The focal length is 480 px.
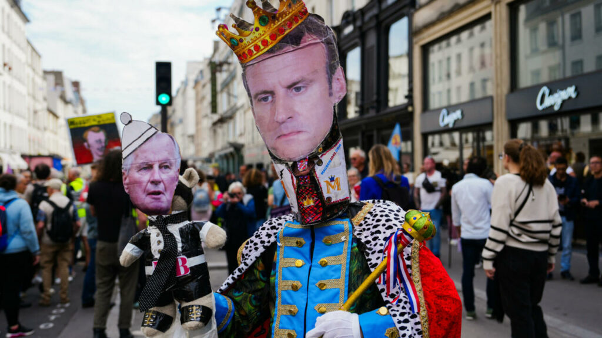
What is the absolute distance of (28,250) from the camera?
6023 millimetres

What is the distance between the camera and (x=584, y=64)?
32.4ft

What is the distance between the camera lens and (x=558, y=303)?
21.5ft

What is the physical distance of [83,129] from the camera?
4.70 meters

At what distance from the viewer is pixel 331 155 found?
1.87m

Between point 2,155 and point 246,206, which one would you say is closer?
point 246,206

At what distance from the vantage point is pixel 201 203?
8.08m

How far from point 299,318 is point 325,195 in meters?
0.48

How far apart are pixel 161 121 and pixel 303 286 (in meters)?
3.50

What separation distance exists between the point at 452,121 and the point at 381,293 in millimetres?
12892

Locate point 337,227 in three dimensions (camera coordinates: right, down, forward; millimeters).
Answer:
(143, 233, 1907)

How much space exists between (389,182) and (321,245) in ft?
13.2

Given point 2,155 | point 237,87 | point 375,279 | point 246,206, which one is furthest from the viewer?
point 237,87

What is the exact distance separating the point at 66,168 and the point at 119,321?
5860cm

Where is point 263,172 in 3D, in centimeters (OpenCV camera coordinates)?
(-74, 6, 948)

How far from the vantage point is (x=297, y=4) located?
1.78 meters

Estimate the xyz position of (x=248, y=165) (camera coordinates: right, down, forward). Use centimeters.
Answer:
(-150, -9, 1391)

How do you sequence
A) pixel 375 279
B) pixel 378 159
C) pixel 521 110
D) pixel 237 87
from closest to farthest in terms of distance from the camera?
pixel 375 279, pixel 378 159, pixel 521 110, pixel 237 87

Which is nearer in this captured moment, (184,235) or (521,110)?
(184,235)

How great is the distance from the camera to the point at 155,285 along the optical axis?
5.74 ft

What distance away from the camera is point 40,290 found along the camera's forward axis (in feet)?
27.0

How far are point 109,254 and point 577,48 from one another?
9.85m

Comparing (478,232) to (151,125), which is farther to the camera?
(478,232)
